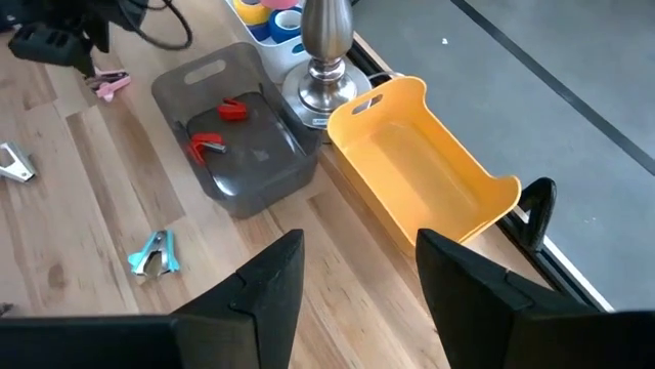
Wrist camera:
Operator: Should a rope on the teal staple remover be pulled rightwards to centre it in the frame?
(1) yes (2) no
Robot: 1
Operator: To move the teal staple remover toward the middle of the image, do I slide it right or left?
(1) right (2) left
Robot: 1
